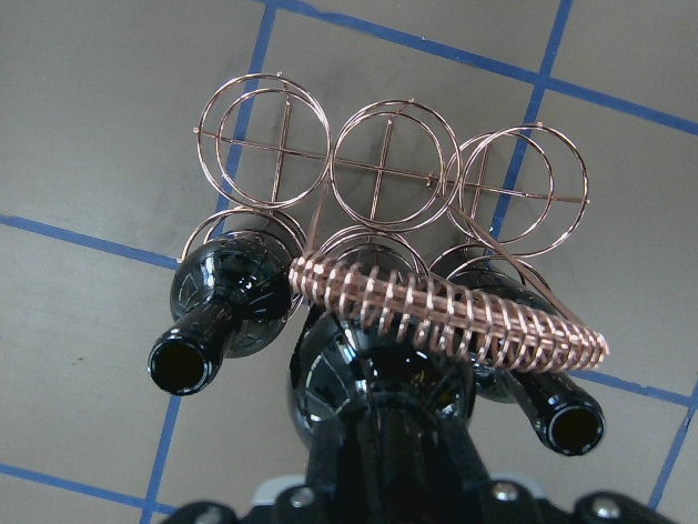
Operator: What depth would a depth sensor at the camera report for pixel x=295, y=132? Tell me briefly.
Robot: The camera depth at pixel x=295, y=132 is 43.9 centimetres.
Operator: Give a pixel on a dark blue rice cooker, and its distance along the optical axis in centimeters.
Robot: This photo doesn't show any dark blue rice cooker.
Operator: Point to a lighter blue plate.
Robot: This photo doesn't show any lighter blue plate.
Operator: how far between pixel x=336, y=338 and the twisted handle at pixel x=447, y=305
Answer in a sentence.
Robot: The distance of pixel x=336, y=338 from the twisted handle at pixel x=447, y=305 is about 6.1 centimetres.
